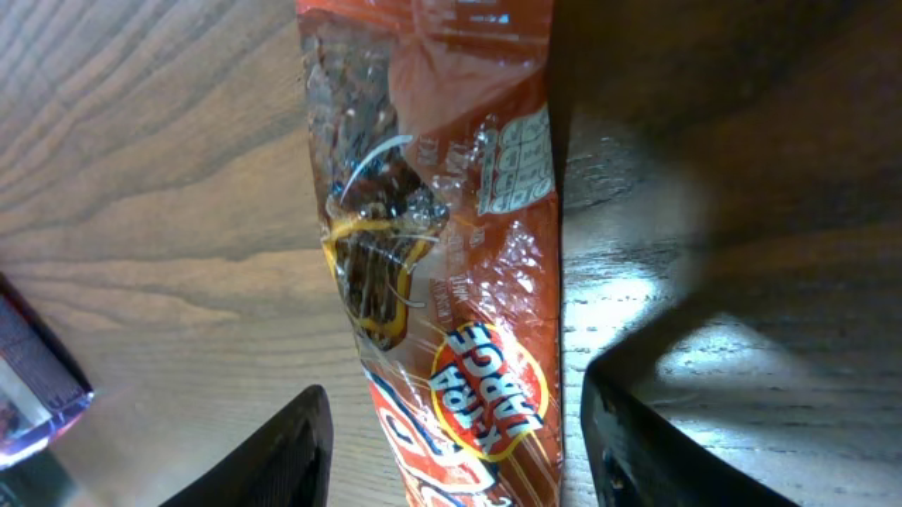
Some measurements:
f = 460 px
The off-center distance of the snack wrapper located at [424, 78] from the gripper centerline is 0.3 cm left.
